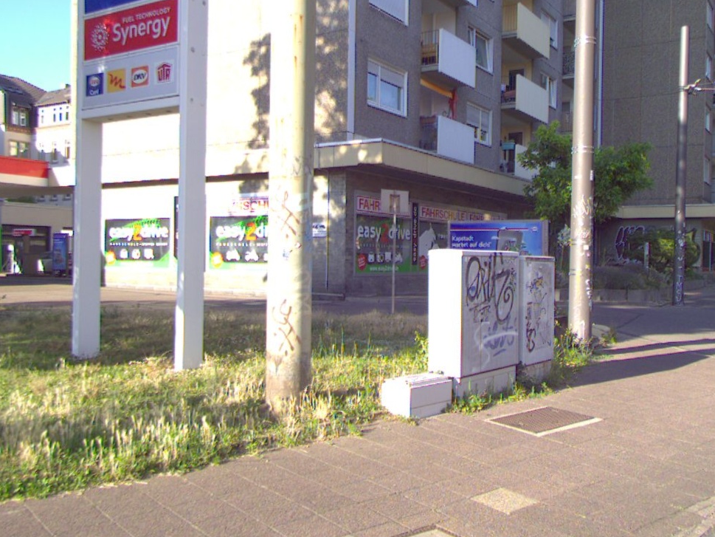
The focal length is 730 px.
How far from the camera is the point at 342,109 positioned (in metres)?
20.4

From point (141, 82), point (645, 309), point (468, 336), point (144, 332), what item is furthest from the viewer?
point (645, 309)

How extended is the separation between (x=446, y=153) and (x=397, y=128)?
1752mm

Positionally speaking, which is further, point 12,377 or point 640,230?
point 640,230

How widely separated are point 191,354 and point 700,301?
19309 mm

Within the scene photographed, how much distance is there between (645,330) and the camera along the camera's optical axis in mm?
13182

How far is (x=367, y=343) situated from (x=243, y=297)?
12.4 m

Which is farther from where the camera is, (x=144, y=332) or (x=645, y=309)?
(x=645, y=309)

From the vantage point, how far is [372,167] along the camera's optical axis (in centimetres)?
2088

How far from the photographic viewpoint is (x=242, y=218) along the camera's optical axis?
22731 mm

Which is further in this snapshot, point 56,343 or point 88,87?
point 56,343

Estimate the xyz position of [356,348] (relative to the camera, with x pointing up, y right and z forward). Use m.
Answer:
(-0.93, -0.01, 8.98)

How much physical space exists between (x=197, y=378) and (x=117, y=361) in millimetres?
1469

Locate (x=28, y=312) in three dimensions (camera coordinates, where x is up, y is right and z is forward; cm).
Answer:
(-70, -542, 1234)

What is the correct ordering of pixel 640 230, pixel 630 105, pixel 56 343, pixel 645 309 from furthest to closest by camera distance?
pixel 630 105 → pixel 640 230 → pixel 645 309 → pixel 56 343

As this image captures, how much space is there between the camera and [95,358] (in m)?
7.91

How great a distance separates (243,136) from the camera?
22.5 m

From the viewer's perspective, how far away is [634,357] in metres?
9.82

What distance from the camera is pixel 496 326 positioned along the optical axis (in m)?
7.08

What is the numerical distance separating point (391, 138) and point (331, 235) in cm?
315

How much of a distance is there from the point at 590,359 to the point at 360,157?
11235 millimetres

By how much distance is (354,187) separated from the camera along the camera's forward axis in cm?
2071

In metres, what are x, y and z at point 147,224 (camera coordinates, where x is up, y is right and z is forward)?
(1.45, -7.06, 25.13)
